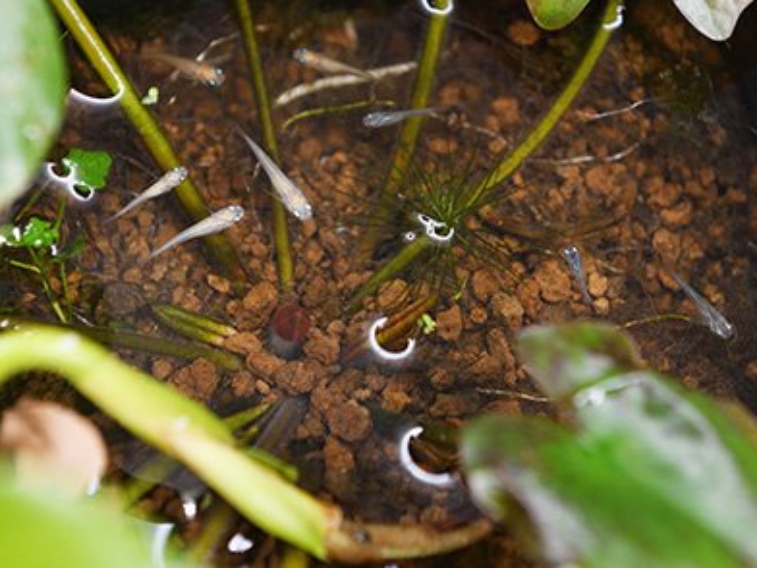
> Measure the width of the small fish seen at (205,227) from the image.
About 0.005 m.
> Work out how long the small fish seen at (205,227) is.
About 0.033 m.
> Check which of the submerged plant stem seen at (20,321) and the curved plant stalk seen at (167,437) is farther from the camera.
The submerged plant stem.
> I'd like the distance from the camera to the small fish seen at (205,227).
About 0.520 m.
